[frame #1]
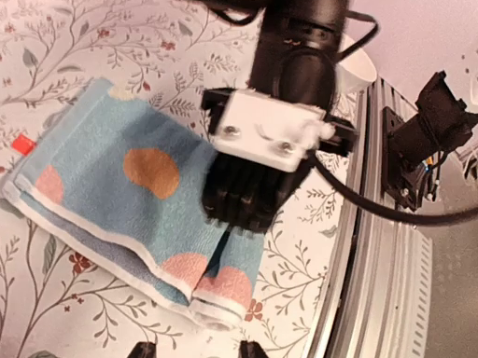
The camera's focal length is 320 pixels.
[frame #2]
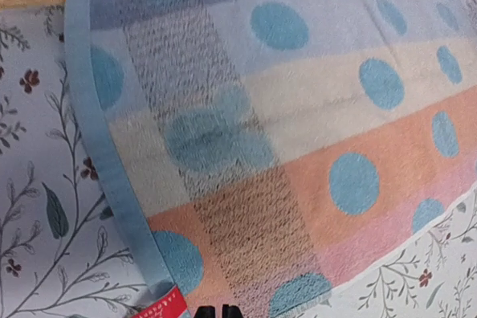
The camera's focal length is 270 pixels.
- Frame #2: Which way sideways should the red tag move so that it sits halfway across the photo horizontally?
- right
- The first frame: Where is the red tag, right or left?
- left
